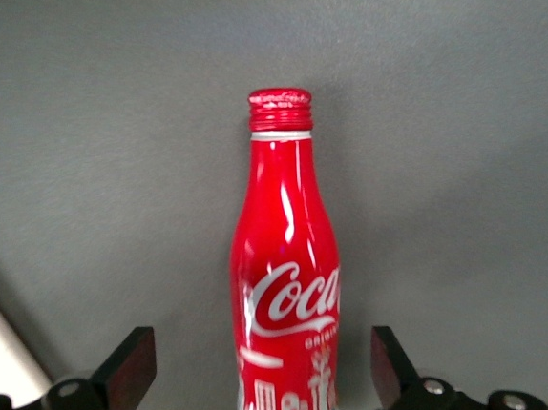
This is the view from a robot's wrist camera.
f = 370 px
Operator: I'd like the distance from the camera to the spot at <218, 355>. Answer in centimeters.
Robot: 21.1 centimeters
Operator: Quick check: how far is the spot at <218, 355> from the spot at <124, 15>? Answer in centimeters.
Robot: 18.6 centimeters
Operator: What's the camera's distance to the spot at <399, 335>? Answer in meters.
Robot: 0.205 meters
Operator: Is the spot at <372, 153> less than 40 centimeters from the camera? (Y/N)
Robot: Y
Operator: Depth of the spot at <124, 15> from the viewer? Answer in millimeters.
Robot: 180 millimeters
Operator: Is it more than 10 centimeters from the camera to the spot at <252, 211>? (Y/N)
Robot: Y
